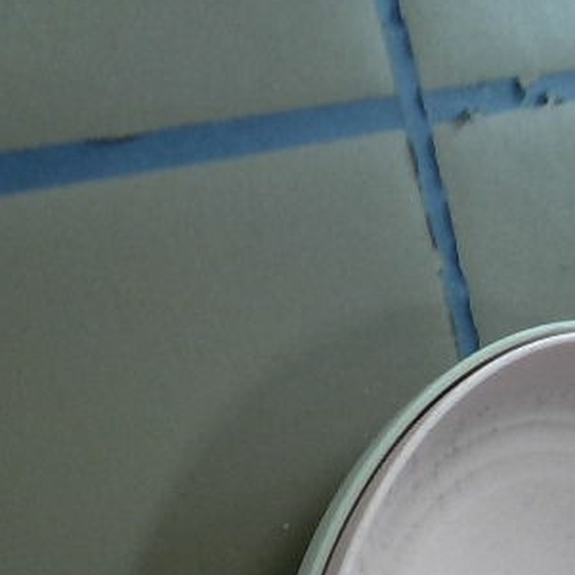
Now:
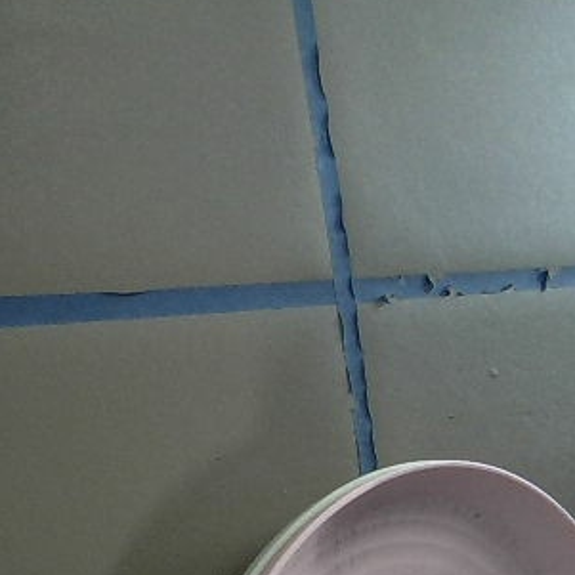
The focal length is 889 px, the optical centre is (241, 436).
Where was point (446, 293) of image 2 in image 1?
[543, 100]
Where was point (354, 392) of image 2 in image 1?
[439, 247]
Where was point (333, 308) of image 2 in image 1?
[400, 134]
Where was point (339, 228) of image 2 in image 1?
[396, 21]
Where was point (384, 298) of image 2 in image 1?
[466, 115]
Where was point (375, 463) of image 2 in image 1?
[476, 340]
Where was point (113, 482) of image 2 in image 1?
[136, 406]
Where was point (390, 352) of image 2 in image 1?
[482, 189]
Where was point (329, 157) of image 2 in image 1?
out of view
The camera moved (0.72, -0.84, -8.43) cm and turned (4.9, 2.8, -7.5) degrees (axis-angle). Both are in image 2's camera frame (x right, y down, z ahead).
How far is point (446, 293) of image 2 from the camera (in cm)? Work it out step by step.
Match in image 1: (543, 100)
Lens distortion: small
With the camera's turn undone = (543, 100) rotated by (-4.9, -2.8, 7.5) degrees = (523, 226)
Shift in x = 523 - 446 = 77 px
Pixels from centre = 523 - 241 = 282 px
Depth = (focal length · move right - pixels from centre · move ahead) / shift = (889 · 0.72 - 282 · (-8.43)) / 77 = (640.08 - (-2377.26)) / 77 = 3017.34 / 77 = 39.2 cm
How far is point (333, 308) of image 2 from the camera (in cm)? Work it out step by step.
Match in image 1: (400, 134)
Lens distortion: small
With the camera's turn undone = (400, 134) rotated by (-4.9, -2.8, 7.5) degrees = (384, 238)
Shift in y = 238 - 308 = -70 px
Pixels from centre = 238 - 436 = -198 px
Depth = (focal length · move down - pixels from centre · move ahead) / shift = (889 · (-0.84) - (-198) · (-8.43)) / (-70) = (-746.76 - 1669.14) / (-70) = -2415.9 / (-70) = 34.5 cm
